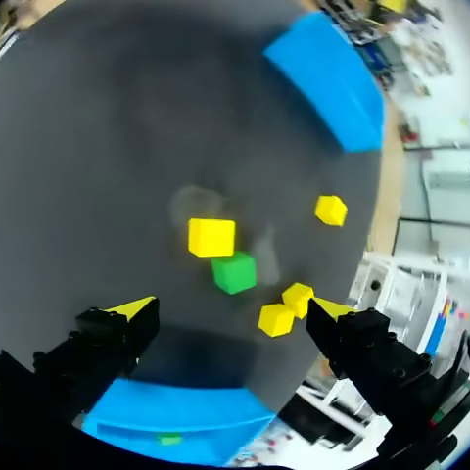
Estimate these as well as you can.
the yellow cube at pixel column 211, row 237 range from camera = 160 mm
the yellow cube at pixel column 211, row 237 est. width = 39 mm
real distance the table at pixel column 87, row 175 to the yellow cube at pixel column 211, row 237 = 117 mm
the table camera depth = 130 mm
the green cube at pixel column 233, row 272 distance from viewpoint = 172 mm
